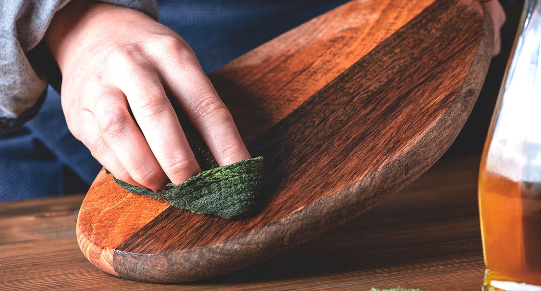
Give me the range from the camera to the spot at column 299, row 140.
20 inches
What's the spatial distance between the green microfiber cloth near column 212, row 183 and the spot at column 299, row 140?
3 inches
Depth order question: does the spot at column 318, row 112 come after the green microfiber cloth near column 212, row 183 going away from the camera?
yes
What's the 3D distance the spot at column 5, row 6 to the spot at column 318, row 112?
11 inches
